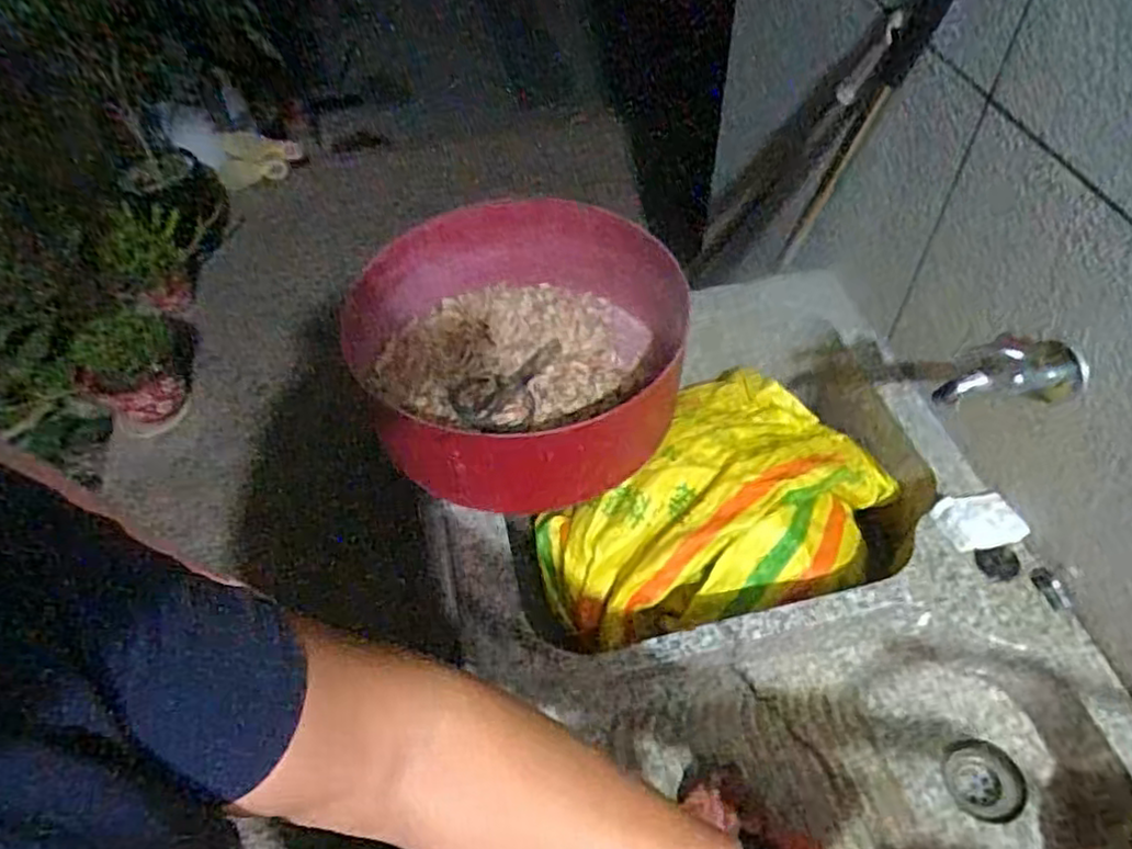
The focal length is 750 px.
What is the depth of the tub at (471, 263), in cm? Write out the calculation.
Opposite edges: (339, 338), (687, 338)
True size ≈ 37.0 cm
Size in the image = 687 − 339 = 348 px
Depth = focal length × true size / size in the image = 750 × 37.0 / 348 = 79.7 cm
